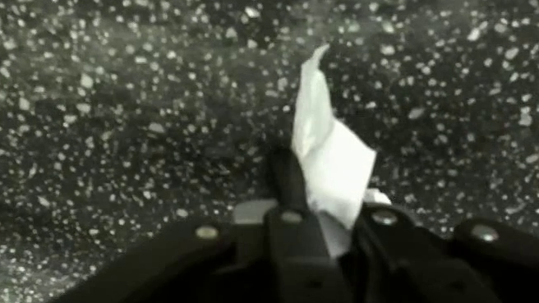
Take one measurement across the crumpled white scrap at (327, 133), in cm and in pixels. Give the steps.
True span ~ 4.2 cm
Edge pixels: (306, 60), (354, 221)
Apparent span = sqrt((354 - 306)**2 + (221 - 60)**2) = 168 px
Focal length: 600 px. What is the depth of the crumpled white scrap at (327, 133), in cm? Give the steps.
Depth = focal length * true span / apparent span = 600 * 4.2 / 168 = 15.0 cm
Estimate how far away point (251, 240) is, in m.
0.121
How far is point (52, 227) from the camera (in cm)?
20.7
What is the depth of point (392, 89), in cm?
15.4
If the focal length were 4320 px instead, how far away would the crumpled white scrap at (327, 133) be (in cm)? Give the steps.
Depth = focal length * true span / apparent span = 4320 * 4.2 / 168 = 108.0 cm
